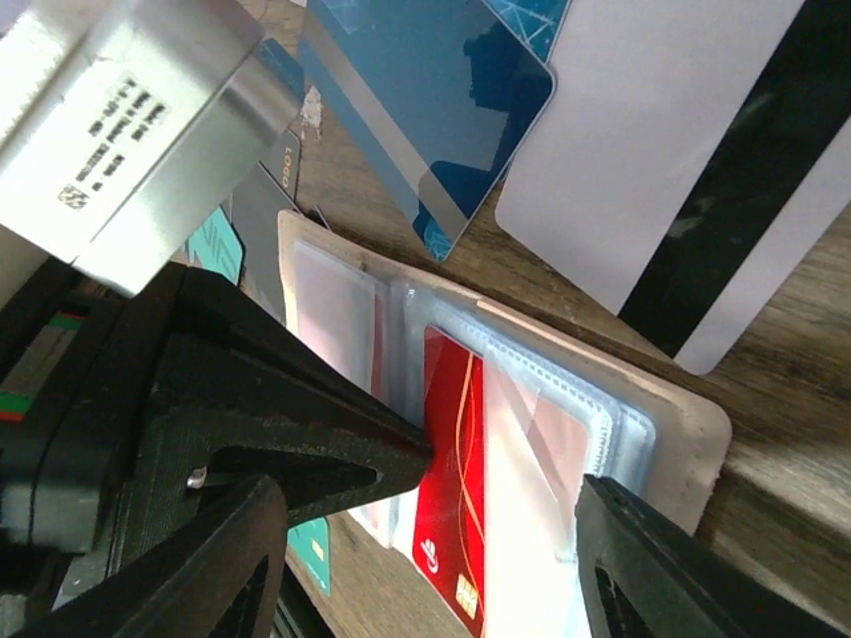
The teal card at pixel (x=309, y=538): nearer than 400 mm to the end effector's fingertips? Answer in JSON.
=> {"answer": true}
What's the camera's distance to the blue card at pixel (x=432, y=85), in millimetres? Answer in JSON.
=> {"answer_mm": 119}
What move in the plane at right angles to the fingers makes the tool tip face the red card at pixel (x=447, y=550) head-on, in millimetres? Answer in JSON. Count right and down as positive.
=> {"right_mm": 5, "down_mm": 52}
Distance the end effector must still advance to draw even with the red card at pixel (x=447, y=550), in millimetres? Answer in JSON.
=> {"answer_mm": 35}
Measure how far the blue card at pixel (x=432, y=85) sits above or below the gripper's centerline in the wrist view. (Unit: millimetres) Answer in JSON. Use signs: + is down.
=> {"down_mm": -70}
